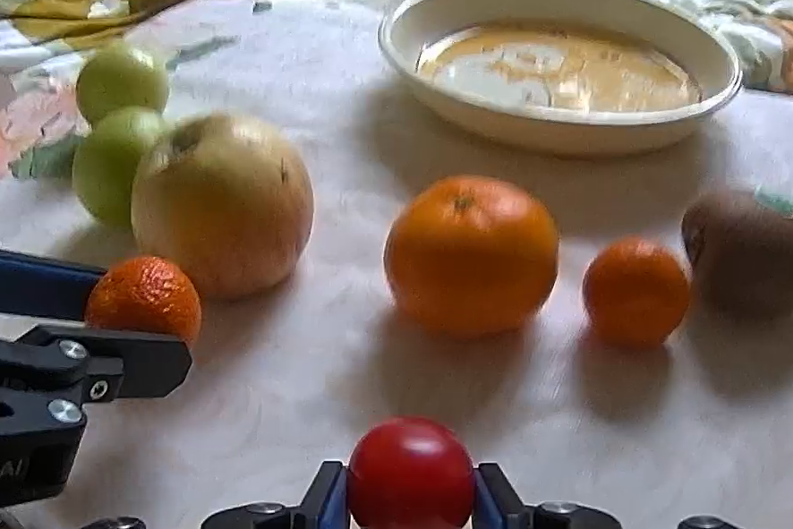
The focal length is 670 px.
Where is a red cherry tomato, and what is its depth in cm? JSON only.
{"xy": [411, 482], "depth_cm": 12.6}
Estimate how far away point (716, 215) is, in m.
0.220
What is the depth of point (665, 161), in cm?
29.7
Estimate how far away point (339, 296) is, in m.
0.245
